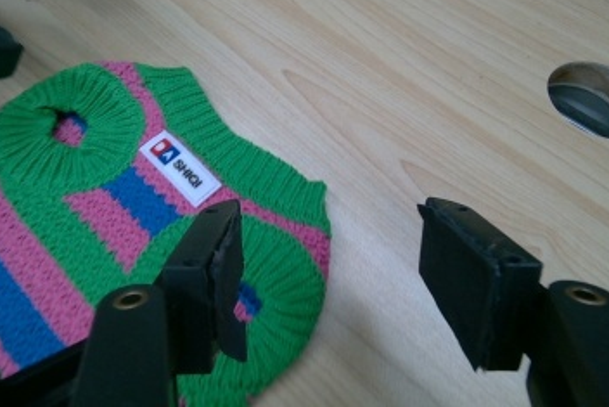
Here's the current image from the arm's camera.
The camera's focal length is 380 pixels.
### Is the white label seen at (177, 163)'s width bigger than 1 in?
No.

